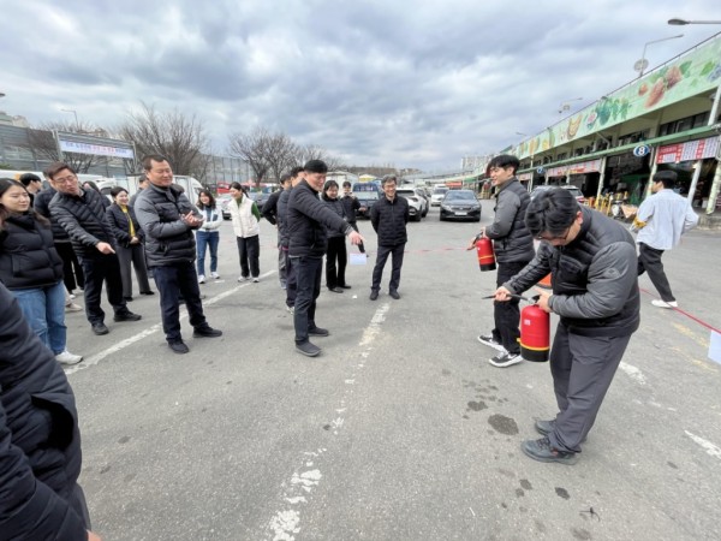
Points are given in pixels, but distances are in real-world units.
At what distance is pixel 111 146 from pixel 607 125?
92.3 feet

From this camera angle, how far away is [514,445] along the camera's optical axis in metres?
2.33

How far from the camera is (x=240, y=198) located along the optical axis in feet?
21.0

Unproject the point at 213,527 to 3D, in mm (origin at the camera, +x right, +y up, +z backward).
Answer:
(-761, -1327, -1745)

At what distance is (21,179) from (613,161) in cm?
3066

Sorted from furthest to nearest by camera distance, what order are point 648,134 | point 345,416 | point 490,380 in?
1. point 648,134
2. point 490,380
3. point 345,416

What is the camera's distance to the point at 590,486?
2008mm

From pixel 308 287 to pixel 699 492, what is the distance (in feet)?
10.6

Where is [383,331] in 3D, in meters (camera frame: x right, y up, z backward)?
(0.30, -0.76, -4.25)

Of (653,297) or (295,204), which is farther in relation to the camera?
(653,297)

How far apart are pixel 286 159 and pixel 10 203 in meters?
39.2

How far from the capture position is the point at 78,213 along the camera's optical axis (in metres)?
4.07

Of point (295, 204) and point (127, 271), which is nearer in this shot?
point (295, 204)

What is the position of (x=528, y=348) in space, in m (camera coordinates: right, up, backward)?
(1.20, -0.56, -2.42)

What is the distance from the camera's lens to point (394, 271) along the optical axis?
18.4 feet

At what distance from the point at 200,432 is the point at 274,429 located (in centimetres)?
54

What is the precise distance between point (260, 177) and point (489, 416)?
40055mm

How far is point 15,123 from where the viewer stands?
34594mm

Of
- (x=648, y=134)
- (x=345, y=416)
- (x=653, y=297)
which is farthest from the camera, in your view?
(x=648, y=134)

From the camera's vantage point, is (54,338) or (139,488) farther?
(54,338)

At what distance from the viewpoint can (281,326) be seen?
4406 millimetres

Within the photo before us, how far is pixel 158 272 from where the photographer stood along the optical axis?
11.8 feet

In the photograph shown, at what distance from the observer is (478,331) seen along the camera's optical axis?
4.23 metres
